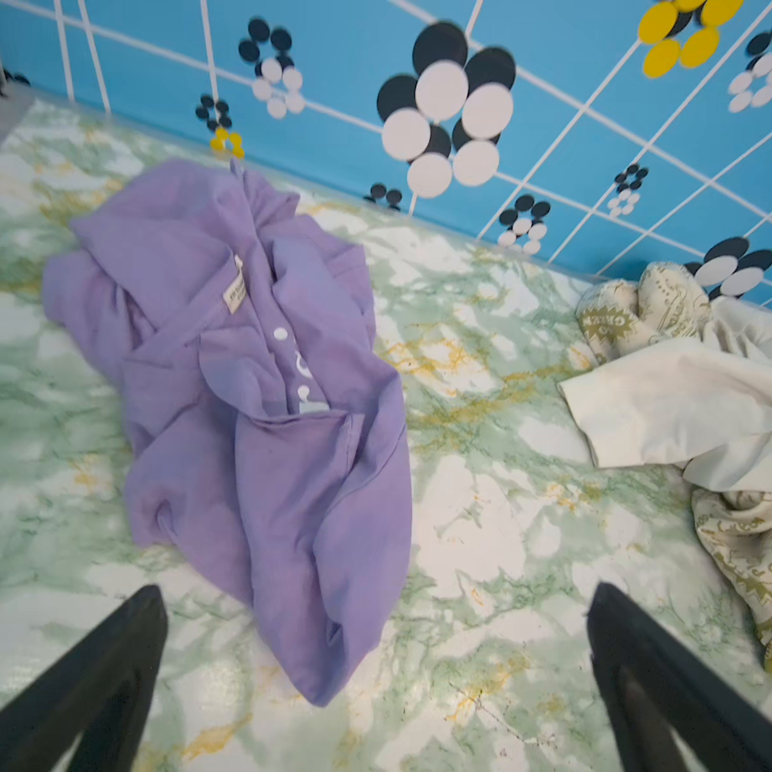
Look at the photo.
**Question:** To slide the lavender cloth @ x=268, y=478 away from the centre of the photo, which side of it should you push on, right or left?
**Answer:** Right

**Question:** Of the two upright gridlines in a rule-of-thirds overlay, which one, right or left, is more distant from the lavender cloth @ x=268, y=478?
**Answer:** Right

